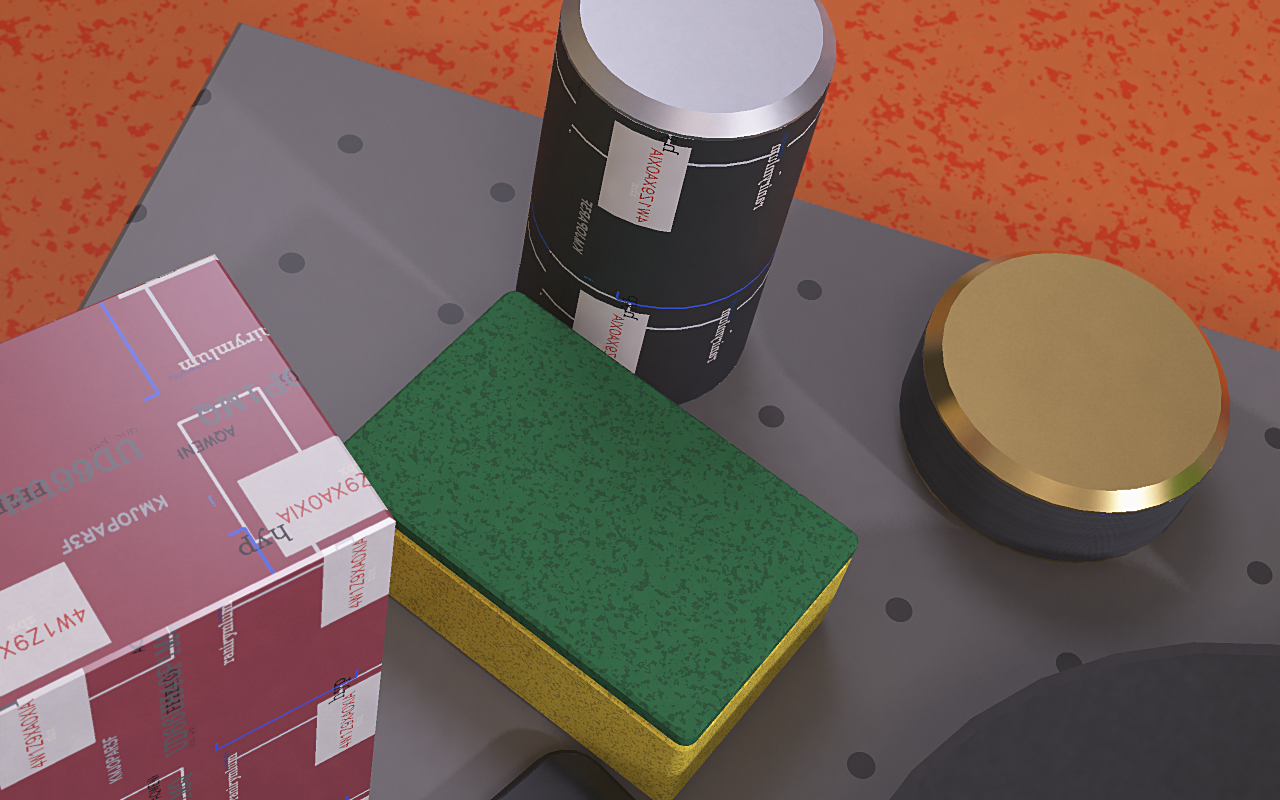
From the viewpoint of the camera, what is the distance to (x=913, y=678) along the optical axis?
54.6cm

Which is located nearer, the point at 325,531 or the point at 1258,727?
the point at 325,531

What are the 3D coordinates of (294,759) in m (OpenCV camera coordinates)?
(-0.070, 0.073, 0.426)

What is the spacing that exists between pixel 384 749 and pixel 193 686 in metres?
0.15

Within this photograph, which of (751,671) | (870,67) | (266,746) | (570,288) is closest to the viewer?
(266,746)

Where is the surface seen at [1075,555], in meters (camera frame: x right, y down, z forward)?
(0.116, 0.042, 0.564)

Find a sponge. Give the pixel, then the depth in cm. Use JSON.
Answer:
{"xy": [595, 542], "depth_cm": 50.7}

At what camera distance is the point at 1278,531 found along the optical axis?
588 millimetres

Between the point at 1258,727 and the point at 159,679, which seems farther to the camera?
the point at 1258,727

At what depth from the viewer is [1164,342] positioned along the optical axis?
57.4cm

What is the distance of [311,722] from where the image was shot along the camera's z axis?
41.7 cm

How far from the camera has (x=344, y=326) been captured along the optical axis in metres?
0.58

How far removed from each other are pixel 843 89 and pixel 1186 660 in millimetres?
1022

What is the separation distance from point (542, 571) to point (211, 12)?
3.378 ft

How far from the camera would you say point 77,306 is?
129.8 centimetres

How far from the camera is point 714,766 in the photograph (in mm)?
524

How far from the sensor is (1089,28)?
156.2cm

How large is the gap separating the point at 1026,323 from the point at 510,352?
0.14m
